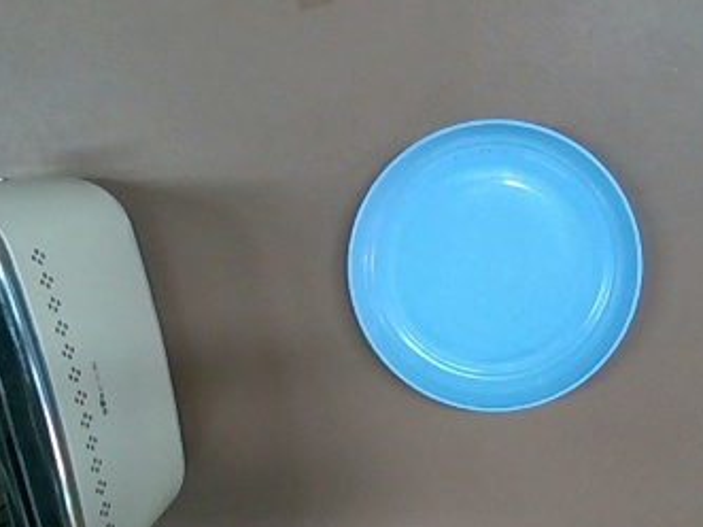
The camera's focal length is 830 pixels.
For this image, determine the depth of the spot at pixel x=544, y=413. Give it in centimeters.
58.4 cm
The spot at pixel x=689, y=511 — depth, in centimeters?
57.9 cm
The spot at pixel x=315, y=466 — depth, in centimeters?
61.1 cm
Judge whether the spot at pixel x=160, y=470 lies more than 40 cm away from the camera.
yes
